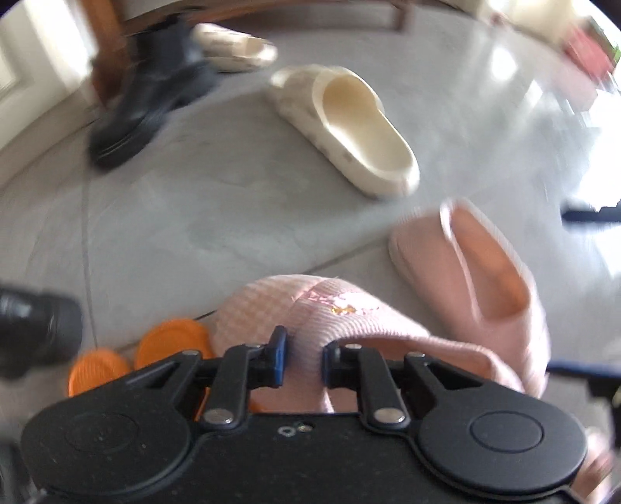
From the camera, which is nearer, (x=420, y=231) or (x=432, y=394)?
(x=432, y=394)

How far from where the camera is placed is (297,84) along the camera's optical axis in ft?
1.020

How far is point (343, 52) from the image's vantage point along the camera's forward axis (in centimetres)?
44.5

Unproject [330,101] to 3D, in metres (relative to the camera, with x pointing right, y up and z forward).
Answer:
(0.031, 0.198, 0.309)

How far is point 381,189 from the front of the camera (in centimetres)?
29.6

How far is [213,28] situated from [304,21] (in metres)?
0.289

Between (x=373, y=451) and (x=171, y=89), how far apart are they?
1.462ft

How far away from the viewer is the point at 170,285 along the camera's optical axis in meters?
0.265

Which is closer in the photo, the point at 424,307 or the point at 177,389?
the point at 177,389

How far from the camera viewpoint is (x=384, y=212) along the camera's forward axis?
297mm

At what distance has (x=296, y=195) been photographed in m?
0.304

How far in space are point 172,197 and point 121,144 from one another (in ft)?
0.398

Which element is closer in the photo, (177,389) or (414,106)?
(177,389)

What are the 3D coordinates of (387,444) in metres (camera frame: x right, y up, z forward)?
(0.018, -0.038, 0.052)

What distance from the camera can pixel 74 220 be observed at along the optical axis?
298 mm

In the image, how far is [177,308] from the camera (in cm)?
25.6

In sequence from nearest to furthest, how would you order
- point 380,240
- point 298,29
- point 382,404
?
1. point 382,404
2. point 380,240
3. point 298,29

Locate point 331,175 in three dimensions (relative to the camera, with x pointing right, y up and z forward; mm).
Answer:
(29, 103, 317)

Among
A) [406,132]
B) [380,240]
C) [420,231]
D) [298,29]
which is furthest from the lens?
[298,29]

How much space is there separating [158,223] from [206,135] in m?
0.141

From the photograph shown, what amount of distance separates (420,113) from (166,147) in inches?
14.52

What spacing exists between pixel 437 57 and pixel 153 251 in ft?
2.140

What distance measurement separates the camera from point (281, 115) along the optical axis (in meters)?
0.355
